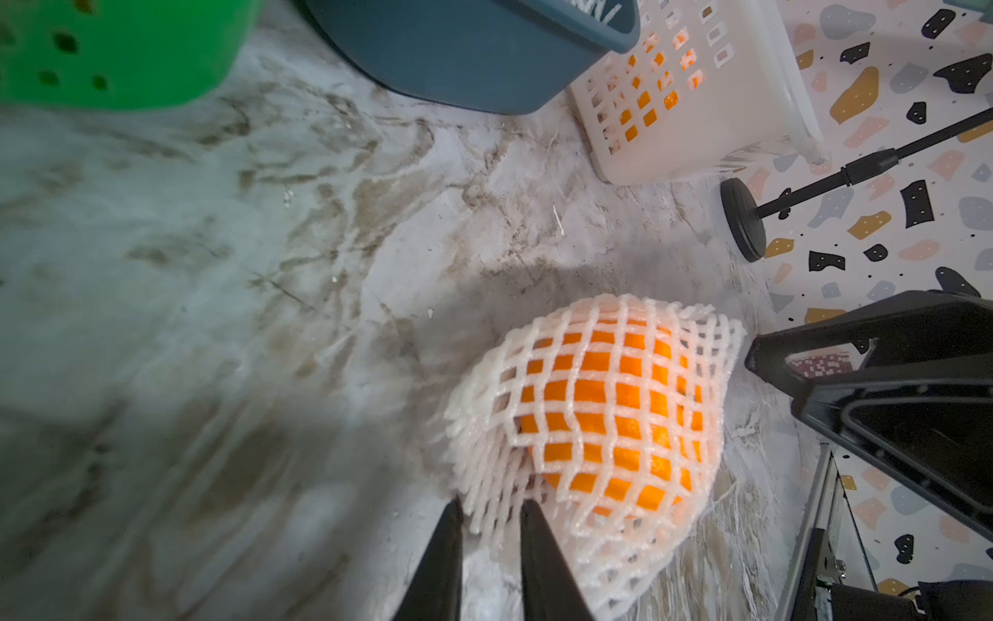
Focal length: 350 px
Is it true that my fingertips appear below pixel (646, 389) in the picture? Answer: Yes.
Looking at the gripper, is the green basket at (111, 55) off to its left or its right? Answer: Left.
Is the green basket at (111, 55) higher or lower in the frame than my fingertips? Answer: Higher.
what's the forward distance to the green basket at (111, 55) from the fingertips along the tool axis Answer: 1.9 cm.
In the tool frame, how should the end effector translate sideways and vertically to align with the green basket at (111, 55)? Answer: Left: 7.3 cm, then up: 10.1 cm.
